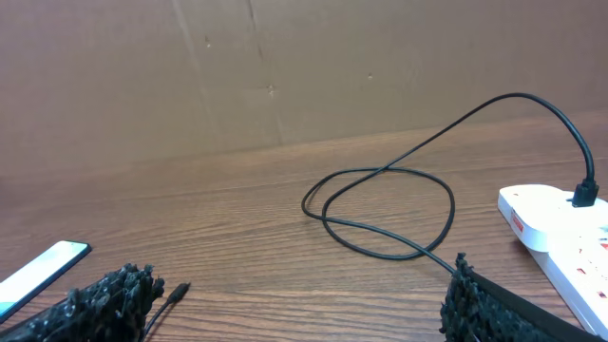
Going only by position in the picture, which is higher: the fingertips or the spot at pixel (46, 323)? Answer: The fingertips are higher in the picture.
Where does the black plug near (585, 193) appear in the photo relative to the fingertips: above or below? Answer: The black plug near (585, 193) appears above the fingertips in the photo.
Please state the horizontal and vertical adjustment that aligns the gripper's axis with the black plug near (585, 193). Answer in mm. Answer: Aligning the claw with the black plug near (585, 193) in the gripper frame takes 247 millimeters to the right and 59 millimeters down.
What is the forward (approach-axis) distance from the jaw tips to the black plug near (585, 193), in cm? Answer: I'd say 16.5 centimeters.
